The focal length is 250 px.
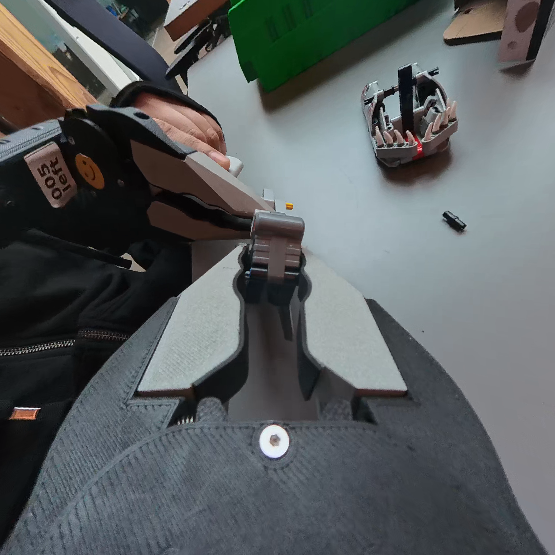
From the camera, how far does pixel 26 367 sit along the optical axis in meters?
0.21

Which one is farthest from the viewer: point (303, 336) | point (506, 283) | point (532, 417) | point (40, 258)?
point (40, 258)

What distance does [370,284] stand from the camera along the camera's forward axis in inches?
6.95

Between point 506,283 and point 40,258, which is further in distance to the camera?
point 40,258

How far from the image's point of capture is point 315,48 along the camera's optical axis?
33.4cm

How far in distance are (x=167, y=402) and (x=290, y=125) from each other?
1.114 feet

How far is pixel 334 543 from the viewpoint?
0.04 metres

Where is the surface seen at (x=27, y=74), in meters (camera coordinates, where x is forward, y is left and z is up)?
(0.626, 0.659, 0.535)

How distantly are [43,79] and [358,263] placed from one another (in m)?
0.99

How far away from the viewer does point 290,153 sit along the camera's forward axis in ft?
0.93

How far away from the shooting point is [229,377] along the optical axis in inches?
2.78

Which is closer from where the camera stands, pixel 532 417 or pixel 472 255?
pixel 532 417

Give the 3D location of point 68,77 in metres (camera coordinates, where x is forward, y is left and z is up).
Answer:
(0.749, 0.656, 0.629)

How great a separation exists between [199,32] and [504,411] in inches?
53.57

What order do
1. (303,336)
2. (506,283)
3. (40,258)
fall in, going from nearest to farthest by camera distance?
(303,336) < (506,283) < (40,258)

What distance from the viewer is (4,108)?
0.66 meters

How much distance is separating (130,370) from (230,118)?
43.5 centimetres

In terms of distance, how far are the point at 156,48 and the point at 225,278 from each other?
5609 millimetres

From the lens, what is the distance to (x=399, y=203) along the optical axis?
0.19m

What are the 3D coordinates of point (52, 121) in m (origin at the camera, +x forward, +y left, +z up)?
(0.180, 0.169, 0.118)

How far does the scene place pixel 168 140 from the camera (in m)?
0.14

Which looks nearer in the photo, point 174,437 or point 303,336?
point 174,437

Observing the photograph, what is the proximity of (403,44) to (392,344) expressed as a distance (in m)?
0.37
